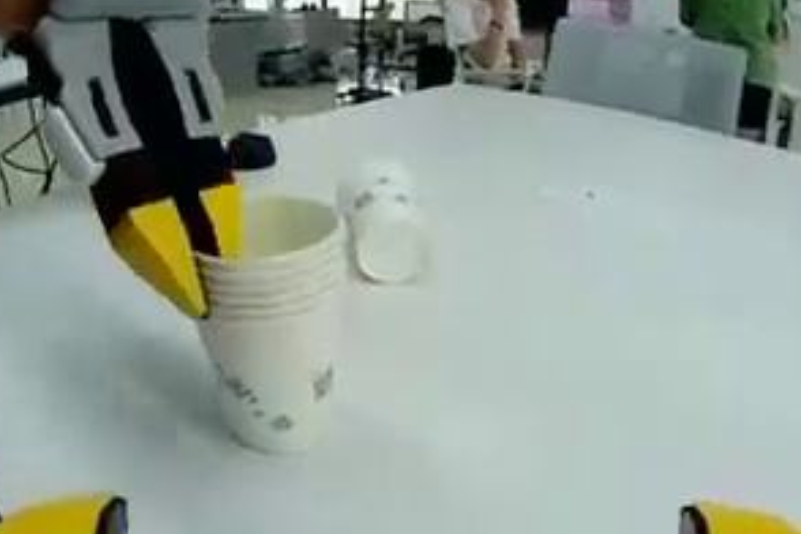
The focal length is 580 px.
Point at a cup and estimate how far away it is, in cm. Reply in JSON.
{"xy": [380, 200], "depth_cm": 42.2}
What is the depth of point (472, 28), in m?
2.166
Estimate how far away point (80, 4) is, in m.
0.181
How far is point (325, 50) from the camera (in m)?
5.341
